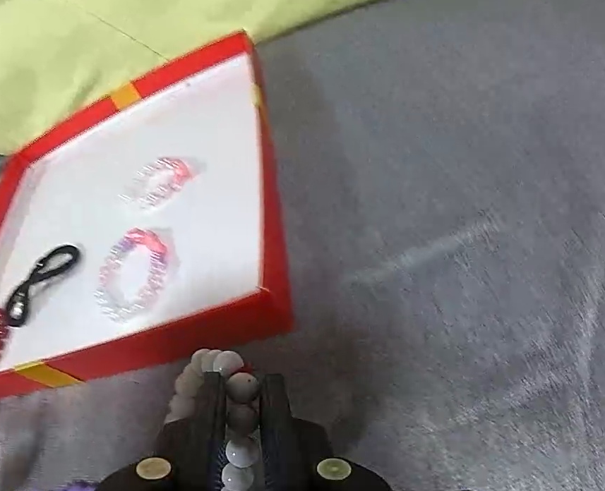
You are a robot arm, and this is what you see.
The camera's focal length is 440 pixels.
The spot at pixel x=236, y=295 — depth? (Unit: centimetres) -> Roughly 19.3 centimetres
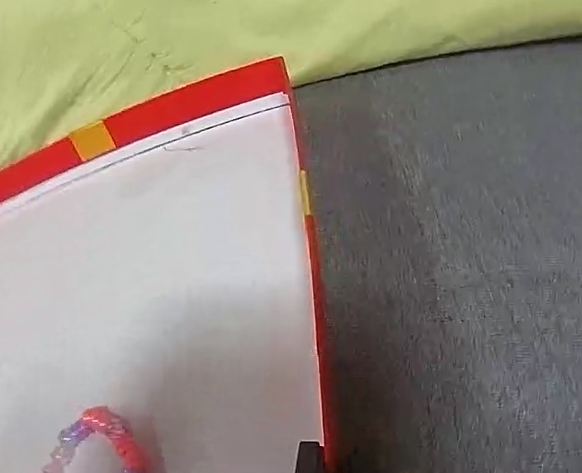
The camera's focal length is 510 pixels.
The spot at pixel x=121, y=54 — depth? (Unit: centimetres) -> Roughly 31.4 centimetres
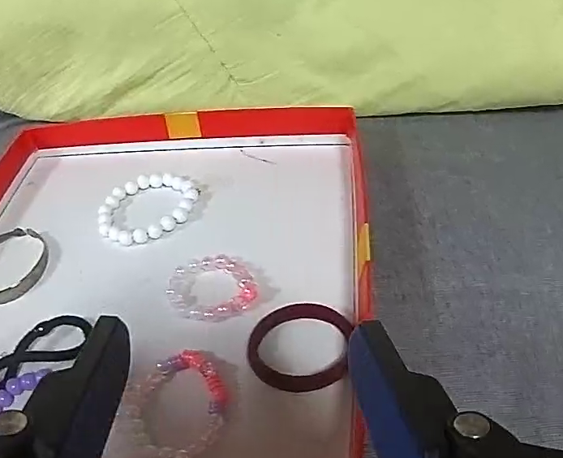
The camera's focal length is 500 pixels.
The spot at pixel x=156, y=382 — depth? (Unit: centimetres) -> Roughly 22.9 centimetres
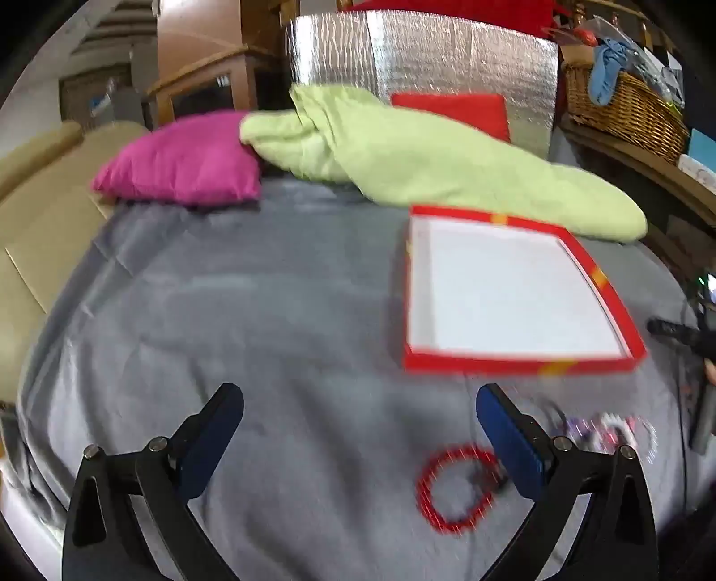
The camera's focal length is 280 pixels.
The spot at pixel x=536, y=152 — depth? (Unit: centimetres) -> Roughly 76.4 centimetres
